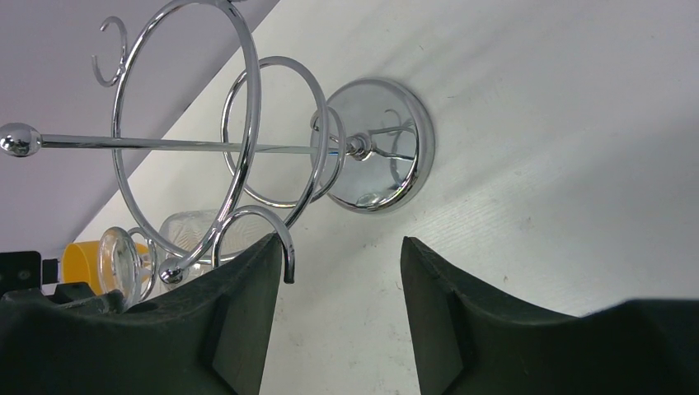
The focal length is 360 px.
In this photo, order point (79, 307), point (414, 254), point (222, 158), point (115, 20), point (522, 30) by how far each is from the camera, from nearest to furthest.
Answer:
point (414, 254)
point (79, 307)
point (522, 30)
point (115, 20)
point (222, 158)

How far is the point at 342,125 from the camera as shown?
1.323 feet

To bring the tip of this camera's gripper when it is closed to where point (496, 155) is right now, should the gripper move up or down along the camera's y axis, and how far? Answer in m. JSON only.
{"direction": "up", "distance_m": 0.057}

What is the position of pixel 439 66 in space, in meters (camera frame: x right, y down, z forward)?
(0.092, -0.130, 0.354)

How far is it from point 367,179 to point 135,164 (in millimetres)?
498

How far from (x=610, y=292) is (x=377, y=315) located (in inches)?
8.82

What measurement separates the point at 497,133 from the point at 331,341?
1.013ft

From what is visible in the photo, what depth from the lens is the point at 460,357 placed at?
73 mm

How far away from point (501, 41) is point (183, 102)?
47.9 centimetres

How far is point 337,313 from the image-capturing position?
17.24 inches

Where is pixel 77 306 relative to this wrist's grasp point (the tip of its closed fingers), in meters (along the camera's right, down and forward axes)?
(-0.179, 0.056, 0.089)

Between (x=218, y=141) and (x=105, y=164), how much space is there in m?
0.25

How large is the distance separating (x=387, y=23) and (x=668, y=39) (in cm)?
23.8

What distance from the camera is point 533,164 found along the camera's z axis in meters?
0.31

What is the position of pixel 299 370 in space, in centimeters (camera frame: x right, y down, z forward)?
(-6.3, 23.3, 47.7)

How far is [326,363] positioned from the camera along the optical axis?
0.45 m

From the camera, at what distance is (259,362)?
0.367 ft

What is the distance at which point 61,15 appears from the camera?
0.36 meters

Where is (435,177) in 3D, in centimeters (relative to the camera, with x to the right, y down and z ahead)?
(9.0, -2.0, 36.3)

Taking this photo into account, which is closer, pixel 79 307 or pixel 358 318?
pixel 79 307

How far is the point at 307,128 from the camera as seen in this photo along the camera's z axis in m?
0.45

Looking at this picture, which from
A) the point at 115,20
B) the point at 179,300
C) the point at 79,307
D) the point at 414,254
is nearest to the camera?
the point at 179,300

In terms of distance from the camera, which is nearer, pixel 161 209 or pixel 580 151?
pixel 580 151

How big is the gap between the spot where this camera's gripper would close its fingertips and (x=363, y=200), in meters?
0.25

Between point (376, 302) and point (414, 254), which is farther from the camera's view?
point (376, 302)

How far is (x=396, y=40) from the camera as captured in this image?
1.237ft

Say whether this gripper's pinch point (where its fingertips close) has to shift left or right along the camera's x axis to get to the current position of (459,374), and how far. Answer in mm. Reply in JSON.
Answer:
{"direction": "right", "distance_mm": 26}
